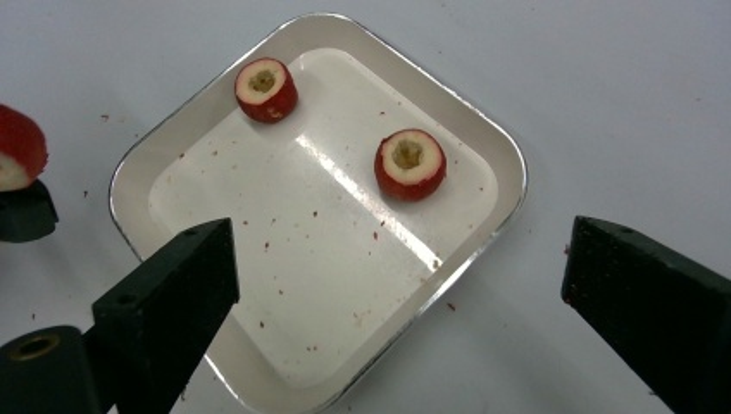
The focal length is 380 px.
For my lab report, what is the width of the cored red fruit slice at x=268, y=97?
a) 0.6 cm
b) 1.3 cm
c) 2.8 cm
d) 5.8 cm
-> c
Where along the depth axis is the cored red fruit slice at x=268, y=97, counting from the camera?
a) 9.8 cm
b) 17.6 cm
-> b
